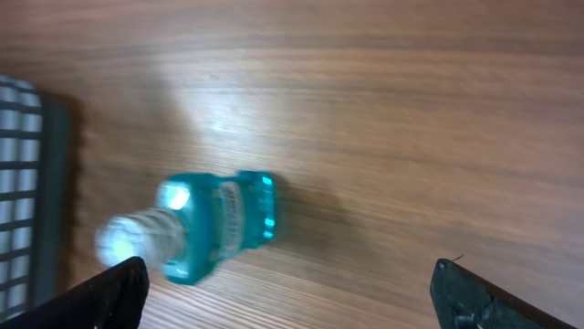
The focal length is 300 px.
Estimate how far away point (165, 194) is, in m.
0.19
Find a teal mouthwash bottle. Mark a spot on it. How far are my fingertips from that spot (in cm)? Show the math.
Where the fingertips would meet: pixel (288, 273), depth: about 9.5 cm
Teal mouthwash bottle: pixel (210, 219), depth: about 19.6 cm
Ahead = object depth - fingertip depth = 19.6 - 9.5 = 10.1 cm
Right of the fingertips: about -5.2 cm
Down from the fingertips: about 0.2 cm
Total distance = sqrt(ahead^2 + right^2 + down^2) = sqrt(10.1^2 + (-5.2)^2 + 0.2^2) = 11.4 cm
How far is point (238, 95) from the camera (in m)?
0.32
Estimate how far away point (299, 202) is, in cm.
30.1
